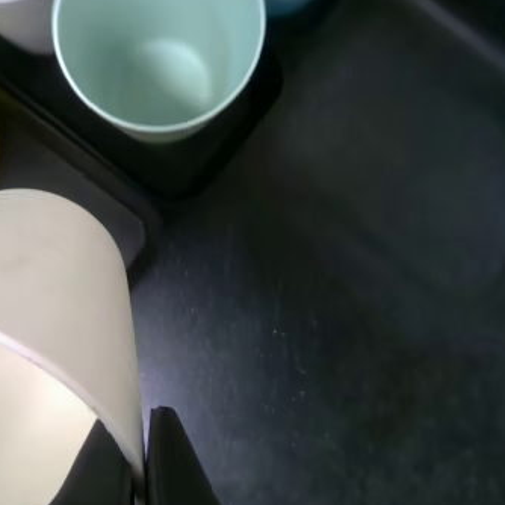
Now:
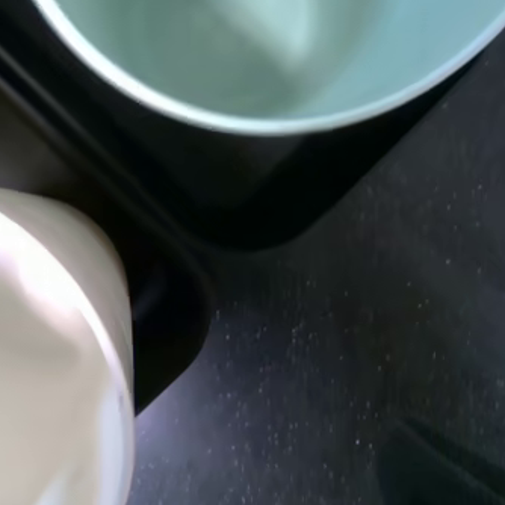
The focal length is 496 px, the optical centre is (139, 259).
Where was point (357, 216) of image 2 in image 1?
[251, 187]
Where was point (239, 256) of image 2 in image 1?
[186, 217]
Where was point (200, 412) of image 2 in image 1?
[173, 320]
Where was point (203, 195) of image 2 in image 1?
[160, 183]
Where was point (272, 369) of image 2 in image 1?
[215, 287]
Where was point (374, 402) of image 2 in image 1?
[281, 303]
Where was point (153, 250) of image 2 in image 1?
[134, 218]
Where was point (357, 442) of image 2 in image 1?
[275, 330]
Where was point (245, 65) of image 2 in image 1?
[176, 108]
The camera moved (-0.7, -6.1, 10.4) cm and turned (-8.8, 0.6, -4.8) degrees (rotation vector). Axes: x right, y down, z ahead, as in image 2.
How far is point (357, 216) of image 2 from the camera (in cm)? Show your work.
Match in image 1: (251, 187)
Lens distortion: small
Corrected for the turn = (251, 187) rotated by (8.8, -0.6, 4.8) degrees = (258, 117)
Shift in x = 258 - 357 = -99 px
Pixels from centre = 258 - 139 = 119 px
Depth = (focal length · move right - pixels from centre · move ahead) / shift = (496 · (-0.7) - 119 · 10.4) / (-99) = (-347.2 - 1237.6) / (-99) = -1584.8 / (-99) = 16.0 cm
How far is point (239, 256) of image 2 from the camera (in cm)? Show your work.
Match in image 1: (186, 217)
Lens distortion: small
Corrected for the turn = (186, 217) rotated by (8.8, -0.6, 4.8) degrees = (189, 143)
Shift in y = 143 - 256 = -113 px
Pixels from centre = 143 - 259 = -116 px
Depth = (focal length · move down - pixels from centre · move ahead) / shift = (496 · (-6.1) - (-116) · 10.4) / (-113) = (-3025.6 - (-1206.4)) / (-113) = -1819.2 / (-113) = 16.1 cm
